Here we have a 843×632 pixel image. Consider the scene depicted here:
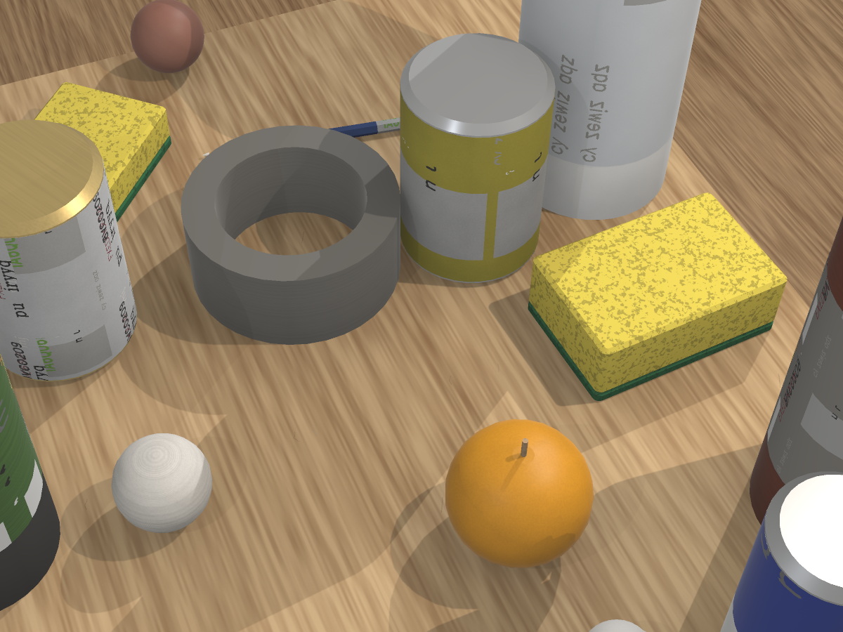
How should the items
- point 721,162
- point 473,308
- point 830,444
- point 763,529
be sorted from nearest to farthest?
1. point 763,529
2. point 830,444
3. point 473,308
4. point 721,162

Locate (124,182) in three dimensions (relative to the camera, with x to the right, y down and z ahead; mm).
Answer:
(-159, -71, 733)

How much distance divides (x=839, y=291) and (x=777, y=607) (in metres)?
0.119

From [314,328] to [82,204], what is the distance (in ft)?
0.447

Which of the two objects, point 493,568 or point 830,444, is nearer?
point 830,444

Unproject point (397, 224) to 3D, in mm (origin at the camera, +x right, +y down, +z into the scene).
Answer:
(-12, -45, 680)

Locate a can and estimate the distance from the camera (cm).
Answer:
[473,155], 63.9 cm

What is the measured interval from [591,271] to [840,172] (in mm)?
1561

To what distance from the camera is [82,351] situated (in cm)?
65.3

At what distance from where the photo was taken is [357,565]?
605 mm

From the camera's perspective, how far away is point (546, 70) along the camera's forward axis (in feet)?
2.150

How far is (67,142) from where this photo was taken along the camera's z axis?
24.31 inches

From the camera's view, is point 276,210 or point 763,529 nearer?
point 763,529

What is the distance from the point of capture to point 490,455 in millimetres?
575

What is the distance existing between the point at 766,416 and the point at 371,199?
0.220m

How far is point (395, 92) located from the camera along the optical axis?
80.9 centimetres

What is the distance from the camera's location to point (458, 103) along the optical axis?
0.638 metres

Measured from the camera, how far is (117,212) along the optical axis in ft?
2.412
